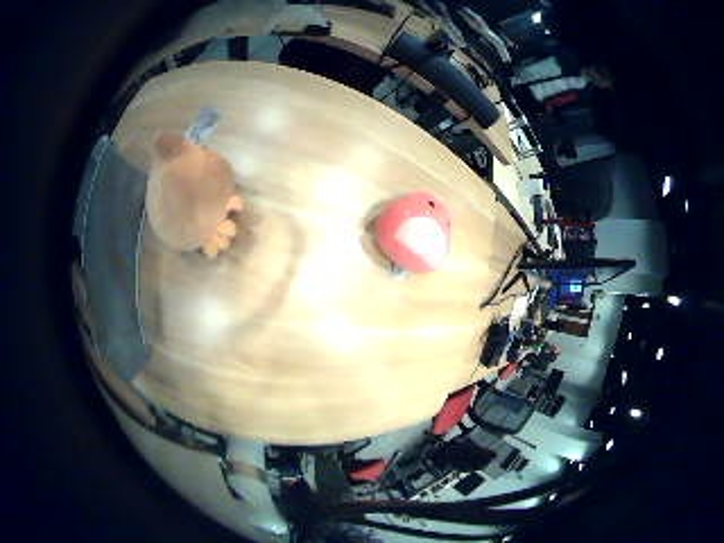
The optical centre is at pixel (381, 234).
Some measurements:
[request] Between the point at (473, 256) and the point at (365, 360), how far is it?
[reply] 35.4 centimetres
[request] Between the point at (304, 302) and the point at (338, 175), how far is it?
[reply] 19.8 centimetres
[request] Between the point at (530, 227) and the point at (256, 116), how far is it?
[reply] 119.4 centimetres
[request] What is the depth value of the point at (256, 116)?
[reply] 18.4 centimetres
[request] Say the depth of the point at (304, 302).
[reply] 23.0 centimetres
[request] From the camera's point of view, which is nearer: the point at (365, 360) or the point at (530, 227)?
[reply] the point at (365, 360)
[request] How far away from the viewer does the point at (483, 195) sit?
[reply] 42.7 centimetres
